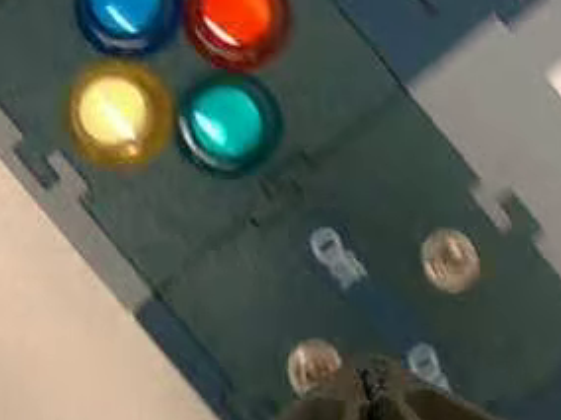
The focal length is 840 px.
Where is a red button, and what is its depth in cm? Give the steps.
Pixel: (238, 4)
Edges: (188, 17), (287, 17)
Apparent span = 287 − 188 = 99 px
Physical span ≈ 3.0 cm
Distance = focal length × physical span / apparent span = 840 × 3.0 / 99 = 25.5 cm
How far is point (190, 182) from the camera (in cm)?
25.9
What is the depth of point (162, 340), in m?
0.261
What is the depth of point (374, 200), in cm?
26.1
